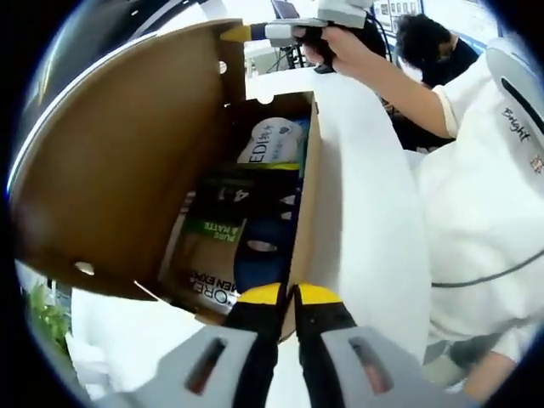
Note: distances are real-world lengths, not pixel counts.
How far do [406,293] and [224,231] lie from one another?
0.204 meters

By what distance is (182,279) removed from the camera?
5.69 inches

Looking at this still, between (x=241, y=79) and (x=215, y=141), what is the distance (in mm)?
114

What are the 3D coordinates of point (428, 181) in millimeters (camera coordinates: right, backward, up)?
(206, -195, 36)

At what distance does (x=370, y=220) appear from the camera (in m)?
0.201

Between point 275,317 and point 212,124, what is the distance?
260 mm

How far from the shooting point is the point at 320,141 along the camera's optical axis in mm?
290

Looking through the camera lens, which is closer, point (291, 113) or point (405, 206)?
point (405, 206)

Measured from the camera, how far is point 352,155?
0.259 metres

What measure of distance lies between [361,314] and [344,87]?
0.501 meters

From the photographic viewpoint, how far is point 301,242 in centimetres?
14.4

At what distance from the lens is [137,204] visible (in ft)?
0.427

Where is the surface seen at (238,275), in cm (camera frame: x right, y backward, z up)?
(-3.9, -13.7, -5.7)

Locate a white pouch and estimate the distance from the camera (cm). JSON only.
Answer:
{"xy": [274, 140], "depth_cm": 21.4}

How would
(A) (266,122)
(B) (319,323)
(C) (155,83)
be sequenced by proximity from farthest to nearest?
(A) (266,122) → (C) (155,83) → (B) (319,323)

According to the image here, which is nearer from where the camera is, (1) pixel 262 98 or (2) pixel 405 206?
(2) pixel 405 206

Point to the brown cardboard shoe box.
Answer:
(308, 200)

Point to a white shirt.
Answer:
(485, 195)

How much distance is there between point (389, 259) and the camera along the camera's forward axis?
171mm

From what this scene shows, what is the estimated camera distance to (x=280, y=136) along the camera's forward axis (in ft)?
0.709
